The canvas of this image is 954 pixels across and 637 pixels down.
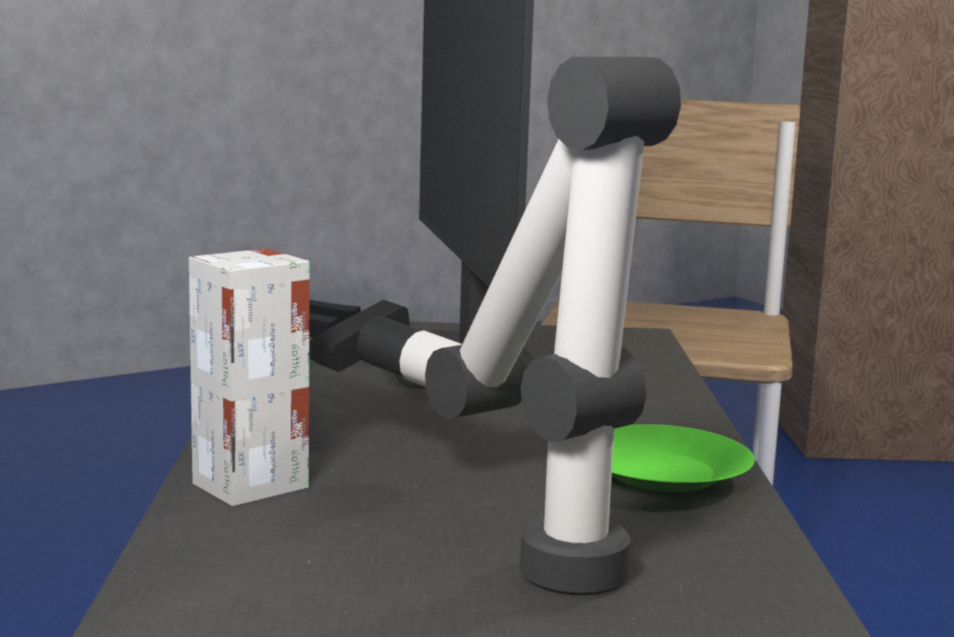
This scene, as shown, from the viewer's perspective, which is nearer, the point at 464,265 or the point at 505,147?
the point at 505,147

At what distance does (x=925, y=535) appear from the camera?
8.982 ft

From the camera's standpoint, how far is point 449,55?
160.3cm

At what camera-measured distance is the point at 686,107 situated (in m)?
2.519

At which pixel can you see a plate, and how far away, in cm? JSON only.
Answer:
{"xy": [675, 457], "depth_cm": 127.2}

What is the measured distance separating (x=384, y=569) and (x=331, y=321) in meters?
0.319

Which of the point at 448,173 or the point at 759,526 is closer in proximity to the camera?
the point at 759,526

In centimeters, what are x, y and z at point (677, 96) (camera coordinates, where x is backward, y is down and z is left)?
(-91.8, -14.9, -13.5)

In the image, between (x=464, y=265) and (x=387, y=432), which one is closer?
(x=387, y=432)

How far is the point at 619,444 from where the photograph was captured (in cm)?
128.3

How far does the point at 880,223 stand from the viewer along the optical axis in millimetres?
3053

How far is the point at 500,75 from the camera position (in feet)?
4.421

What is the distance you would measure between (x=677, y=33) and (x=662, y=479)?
11.539 feet

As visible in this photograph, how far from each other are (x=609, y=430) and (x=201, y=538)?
1.092ft

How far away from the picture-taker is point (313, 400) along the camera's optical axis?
4.683 ft

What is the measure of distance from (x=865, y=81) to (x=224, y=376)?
2.220 m

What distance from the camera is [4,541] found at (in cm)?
256.0

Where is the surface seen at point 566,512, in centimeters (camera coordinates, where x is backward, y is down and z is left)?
(-98.3, 14.0, -6.5)
